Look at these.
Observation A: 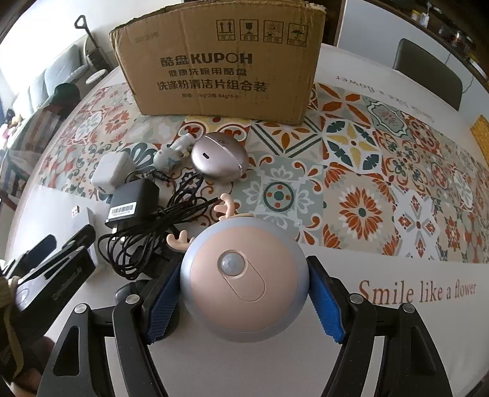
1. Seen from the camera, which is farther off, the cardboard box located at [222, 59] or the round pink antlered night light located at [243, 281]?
The more distant is the cardboard box.
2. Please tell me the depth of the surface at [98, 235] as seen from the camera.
Roughly 17.7 centimetres from the viewpoint.
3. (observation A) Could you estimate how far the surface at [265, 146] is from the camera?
22.1 centimetres or so.
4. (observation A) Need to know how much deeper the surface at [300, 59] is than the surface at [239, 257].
It's 5.9 centimetres farther away.
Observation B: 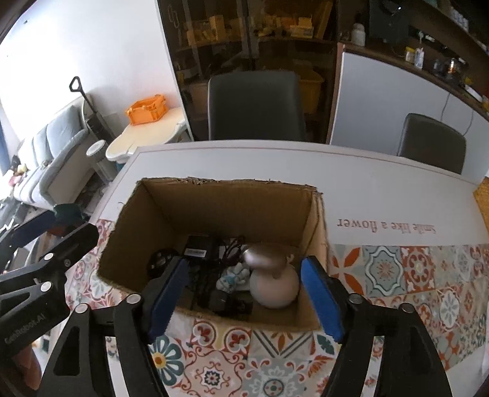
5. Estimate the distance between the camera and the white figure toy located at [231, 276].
Somewhere near 27.6 centimetres.
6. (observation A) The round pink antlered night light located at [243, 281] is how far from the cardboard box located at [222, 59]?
About 19.7 centimetres apart.
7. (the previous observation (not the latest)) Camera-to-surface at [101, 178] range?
Depth: 17.3 centimetres.
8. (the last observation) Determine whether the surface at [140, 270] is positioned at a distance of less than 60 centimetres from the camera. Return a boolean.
True
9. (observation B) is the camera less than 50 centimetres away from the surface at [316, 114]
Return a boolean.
False
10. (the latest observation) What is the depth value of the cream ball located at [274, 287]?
Approximately 24.5 centimetres.
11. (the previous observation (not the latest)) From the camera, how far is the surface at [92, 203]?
Looks like 19.7 centimetres.
